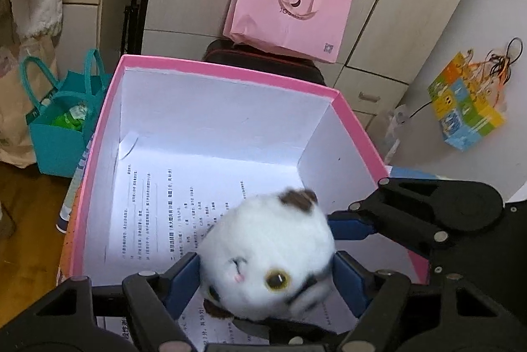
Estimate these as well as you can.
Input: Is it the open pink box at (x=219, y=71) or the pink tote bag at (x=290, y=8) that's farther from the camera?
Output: The pink tote bag sits farther back.
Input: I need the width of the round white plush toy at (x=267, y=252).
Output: 6.5 cm or so.
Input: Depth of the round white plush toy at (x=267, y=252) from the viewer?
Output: 13.1 cm or so.
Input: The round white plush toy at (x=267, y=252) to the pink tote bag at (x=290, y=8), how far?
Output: Somewhere around 78.6 cm.
